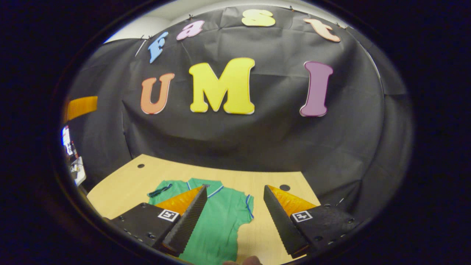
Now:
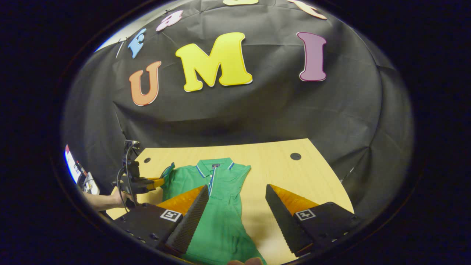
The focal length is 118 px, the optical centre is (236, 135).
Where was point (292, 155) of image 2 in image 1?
[281, 186]
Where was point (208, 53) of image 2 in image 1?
[218, 77]
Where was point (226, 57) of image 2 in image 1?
[234, 84]
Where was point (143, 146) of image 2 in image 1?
[140, 151]
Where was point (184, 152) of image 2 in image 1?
[178, 167]
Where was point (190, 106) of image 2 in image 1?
[192, 126]
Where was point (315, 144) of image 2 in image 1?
[307, 177]
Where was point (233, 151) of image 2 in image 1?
[225, 176]
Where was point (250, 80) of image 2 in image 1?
[252, 111]
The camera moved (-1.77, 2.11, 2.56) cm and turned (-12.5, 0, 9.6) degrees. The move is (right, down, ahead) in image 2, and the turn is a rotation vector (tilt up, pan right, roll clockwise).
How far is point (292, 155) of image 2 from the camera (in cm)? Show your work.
Match in image 1: (281, 186)
Lens distortion: too large to triangulate
Estimated depth ≈ 50.2 cm
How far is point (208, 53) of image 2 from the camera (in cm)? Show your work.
Match in image 1: (218, 77)
Lens distortion: too large to triangulate
Estimated depth ≈ 39.7 cm
